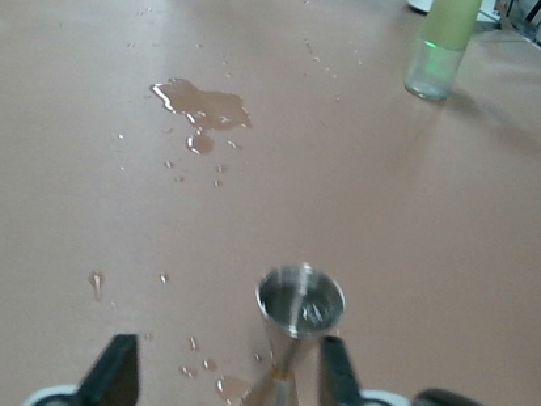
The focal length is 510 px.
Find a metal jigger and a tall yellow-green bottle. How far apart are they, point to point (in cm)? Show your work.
Metal jigger: pixel (298, 317), depth ≈ 25.4 cm
Tall yellow-green bottle: pixel (446, 16), depth ≈ 74.1 cm
Difference in the image plane ≈ 40.4 cm
Depth difference = 74.1 − 25.4 = 48.7 cm
Straight-line distance = √(difference in the image plane² + depth difference²) = √(40.4² + 48.7²) = 63.3 cm
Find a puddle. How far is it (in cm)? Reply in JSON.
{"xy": [203, 108], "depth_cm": 67.5}
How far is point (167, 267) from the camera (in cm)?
43.7
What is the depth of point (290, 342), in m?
0.237
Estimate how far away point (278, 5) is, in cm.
108.3
